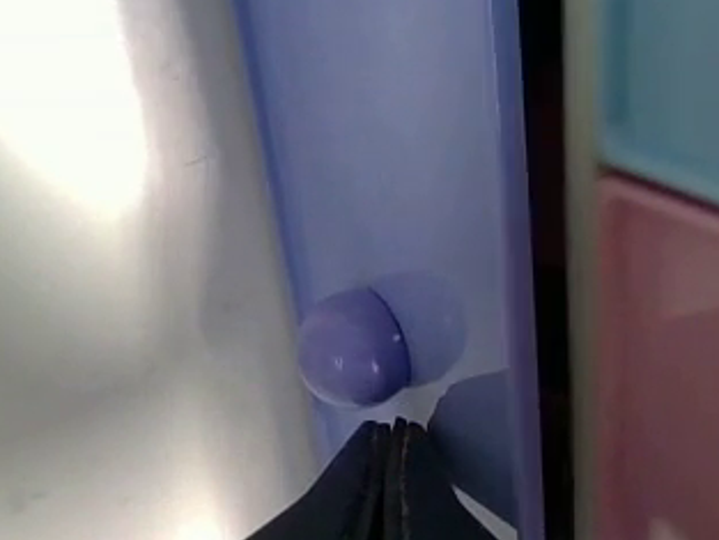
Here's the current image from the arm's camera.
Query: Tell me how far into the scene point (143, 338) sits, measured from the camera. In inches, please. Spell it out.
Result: seven inches
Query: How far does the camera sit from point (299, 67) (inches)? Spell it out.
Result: six inches
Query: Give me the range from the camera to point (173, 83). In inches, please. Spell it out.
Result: six inches
